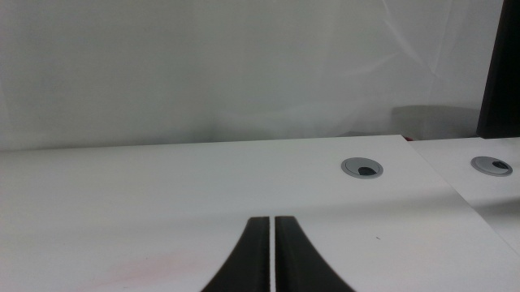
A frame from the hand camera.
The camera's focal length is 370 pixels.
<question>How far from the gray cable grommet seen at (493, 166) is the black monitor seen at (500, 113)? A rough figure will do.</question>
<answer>162 mm</answer>
